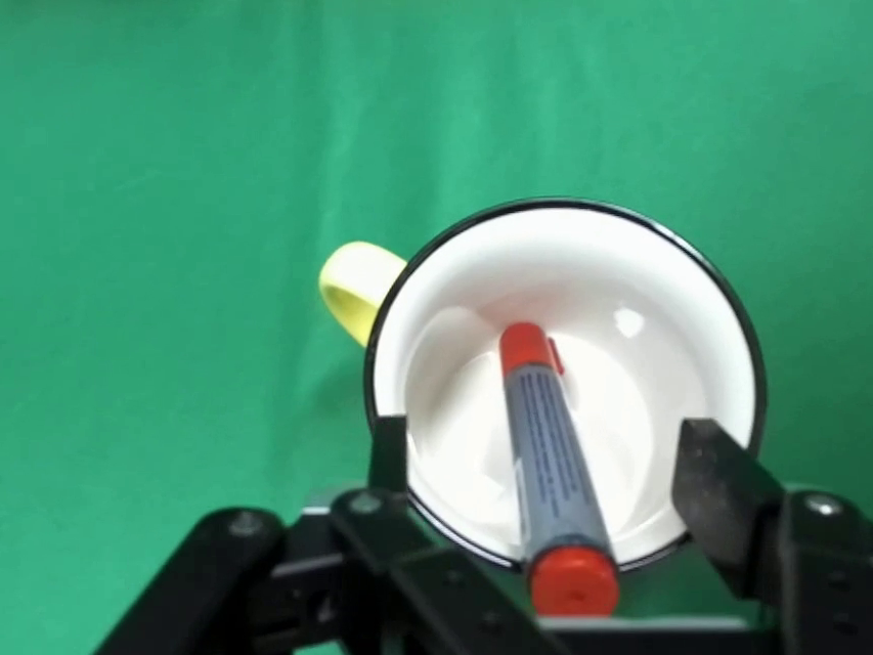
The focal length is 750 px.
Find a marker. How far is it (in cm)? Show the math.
Position in the image: (557, 462)
Edges: (515, 478), (586, 465)
Apparent span = sqrt((586 - 515)^2 + (478 - 465)^2) = 72 px
Actual span: about 1.6 cm
Distance = focal length * actual span / apparent span = 750 * 1.6 / 72 = 16.7 cm
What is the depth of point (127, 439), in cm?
27.6
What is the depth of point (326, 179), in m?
0.30
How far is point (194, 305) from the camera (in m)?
0.29
